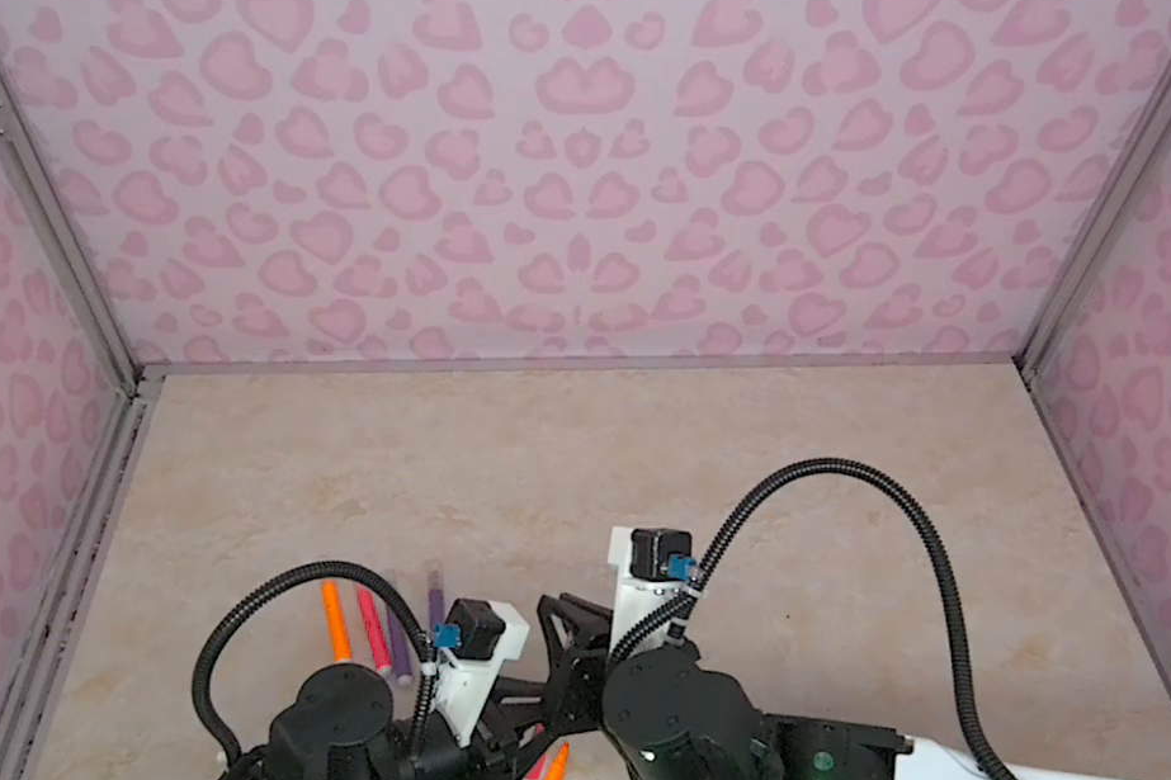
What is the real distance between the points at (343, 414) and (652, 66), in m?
0.550
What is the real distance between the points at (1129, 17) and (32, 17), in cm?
106.3
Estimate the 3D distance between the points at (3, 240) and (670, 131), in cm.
72.2
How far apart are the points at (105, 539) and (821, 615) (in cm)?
79.8
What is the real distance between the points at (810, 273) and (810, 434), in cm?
19.8
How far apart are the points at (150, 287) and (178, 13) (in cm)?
35.8
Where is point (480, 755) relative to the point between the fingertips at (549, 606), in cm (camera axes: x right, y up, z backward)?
-4.7, -8.1, 8.5
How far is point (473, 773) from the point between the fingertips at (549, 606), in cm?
13.0
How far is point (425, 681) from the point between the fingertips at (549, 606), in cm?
13.4
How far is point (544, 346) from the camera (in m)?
1.252
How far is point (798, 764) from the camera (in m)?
0.523
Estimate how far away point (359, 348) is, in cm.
125.3
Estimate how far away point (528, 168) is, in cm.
105.4
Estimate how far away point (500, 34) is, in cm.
94.5
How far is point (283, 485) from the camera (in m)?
1.123
